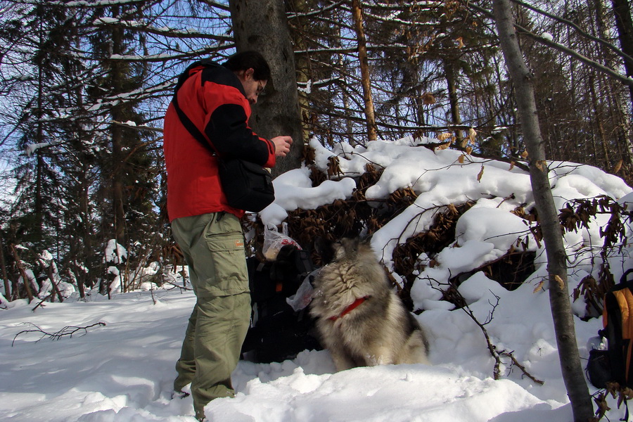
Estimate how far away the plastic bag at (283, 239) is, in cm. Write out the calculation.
Opposite edges: (264, 257), (298, 243)
Actual size ≈ 28.6 cm
Size in pixels = √((298 - 264)² + (257 - 243)²) = 37 px
Focal length ≈ 370 px
Distance = focal length × actual size / size in pixels = 370 × 28.6 / 37 = 286.0 cm
